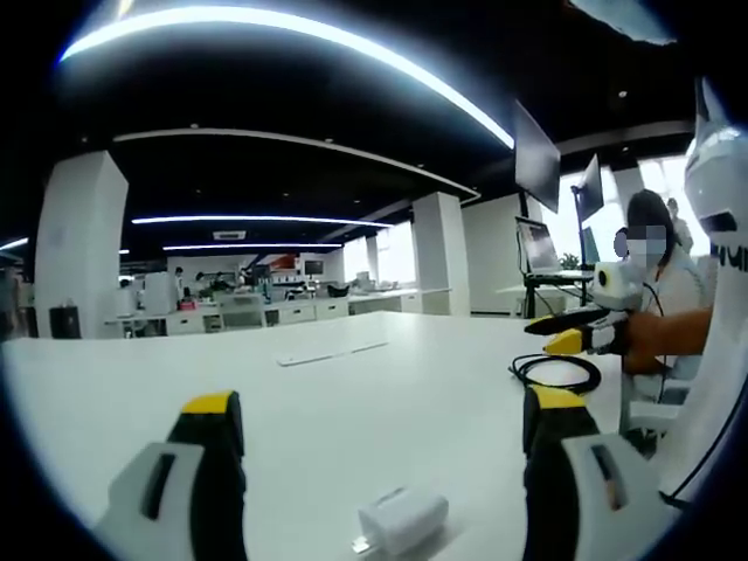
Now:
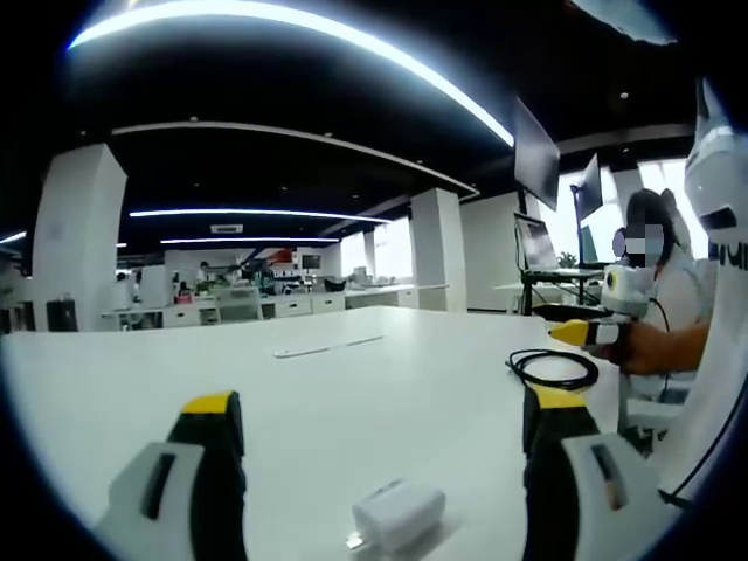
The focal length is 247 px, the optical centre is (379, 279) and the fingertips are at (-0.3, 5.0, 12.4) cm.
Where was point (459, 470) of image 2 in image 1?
[462, 475]
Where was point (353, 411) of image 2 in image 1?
[358, 419]
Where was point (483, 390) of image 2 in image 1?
[486, 396]
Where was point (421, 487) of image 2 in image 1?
[424, 493]
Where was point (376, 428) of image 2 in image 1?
[381, 435]
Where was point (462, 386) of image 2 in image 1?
[465, 391]
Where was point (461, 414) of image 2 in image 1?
[463, 419]
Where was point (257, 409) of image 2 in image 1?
[258, 410]
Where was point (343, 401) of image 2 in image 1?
[347, 409]
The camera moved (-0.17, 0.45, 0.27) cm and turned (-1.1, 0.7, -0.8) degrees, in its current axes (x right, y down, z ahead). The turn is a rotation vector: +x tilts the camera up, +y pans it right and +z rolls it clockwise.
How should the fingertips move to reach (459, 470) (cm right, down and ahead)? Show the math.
Match in image 1: (462, 475)
Lens distortion: too large to triangulate
Estimated depth ≈ 15.2 cm
Right of the camera ≈ 6.7 cm
Down from the camera ≈ 15.9 cm
From the fingertips = (right, down, depth) − fingertips = (6.7, 15.9, 15.2) − (-0.3, 5.0, 12.4) = (7.0, 10.9, 2.8) cm
If I closed now, would that point be between the fingertips? no
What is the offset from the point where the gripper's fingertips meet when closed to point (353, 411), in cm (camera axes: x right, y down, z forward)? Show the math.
Match in image 1: (358, 419)
Lens distortion: too large to triangulate
Estimated depth ≈ 27.5 cm
Right of the camera ≈ -3.2 cm
Down from the camera ≈ 16.4 cm
From the fingertips = (right, down, depth) − fingertips = (-3.2, 16.4, 27.5) − (-0.3, 5.0, 12.4) = (-2.9, 11.4, 15.1) cm
If I closed now, would that point be between the fingertips? no
